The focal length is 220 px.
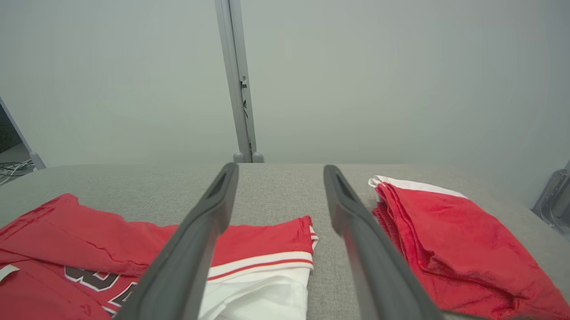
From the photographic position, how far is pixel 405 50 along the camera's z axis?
57.1 cm

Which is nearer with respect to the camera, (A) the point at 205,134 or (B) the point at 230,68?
(B) the point at 230,68

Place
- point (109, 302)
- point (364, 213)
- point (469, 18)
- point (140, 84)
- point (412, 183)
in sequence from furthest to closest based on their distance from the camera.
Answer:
point (140, 84), point (469, 18), point (412, 183), point (109, 302), point (364, 213)

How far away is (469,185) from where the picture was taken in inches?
14.82

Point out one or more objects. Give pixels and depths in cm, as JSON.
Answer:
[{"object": "garment", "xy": [267, 258], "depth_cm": 23.1}]

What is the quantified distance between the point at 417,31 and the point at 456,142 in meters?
0.352

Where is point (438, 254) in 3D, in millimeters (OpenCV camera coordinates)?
(137, 87, 191)

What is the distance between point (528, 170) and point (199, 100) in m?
1.091

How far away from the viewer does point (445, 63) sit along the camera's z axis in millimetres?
570

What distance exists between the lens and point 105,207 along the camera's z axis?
34.8 cm

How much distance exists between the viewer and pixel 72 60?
70.6 cm

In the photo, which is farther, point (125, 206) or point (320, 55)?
point (320, 55)

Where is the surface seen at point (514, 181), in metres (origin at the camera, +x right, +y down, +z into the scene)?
(0.760, 0.081, 0.695)

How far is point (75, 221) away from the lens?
275 mm

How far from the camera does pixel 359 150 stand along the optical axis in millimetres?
719

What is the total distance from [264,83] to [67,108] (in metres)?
0.782

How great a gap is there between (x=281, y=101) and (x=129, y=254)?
55.2 centimetres

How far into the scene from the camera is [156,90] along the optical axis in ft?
2.345
